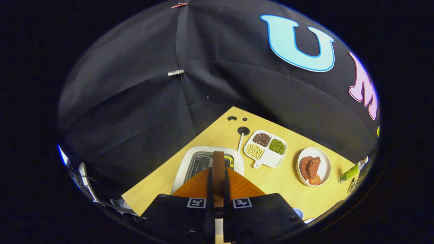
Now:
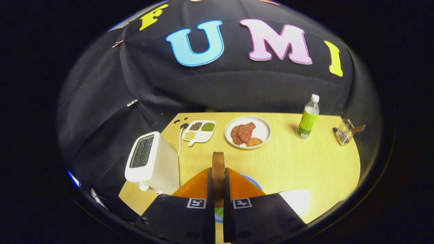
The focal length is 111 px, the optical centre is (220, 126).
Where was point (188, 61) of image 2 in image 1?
[286, 55]
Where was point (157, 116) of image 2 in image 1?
[200, 97]
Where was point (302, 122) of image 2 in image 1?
[349, 172]
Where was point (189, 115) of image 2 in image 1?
[249, 116]
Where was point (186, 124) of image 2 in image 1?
[246, 128]
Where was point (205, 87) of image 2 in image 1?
[289, 93]
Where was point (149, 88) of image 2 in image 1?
[206, 63]
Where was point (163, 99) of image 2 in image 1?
[221, 83]
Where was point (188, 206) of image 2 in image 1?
on the gripper
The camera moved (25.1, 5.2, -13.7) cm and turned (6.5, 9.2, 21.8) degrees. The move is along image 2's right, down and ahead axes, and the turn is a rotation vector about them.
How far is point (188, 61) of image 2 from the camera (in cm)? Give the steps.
Same point in image 1: (286, 55)
Lens distortion: too large to triangulate
Depth by eye ≈ 49.7 cm
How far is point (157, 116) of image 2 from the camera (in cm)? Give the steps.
Same point in image 1: (200, 97)
Lens distortion: too large to triangulate
Depth by eye ≈ 89.9 cm
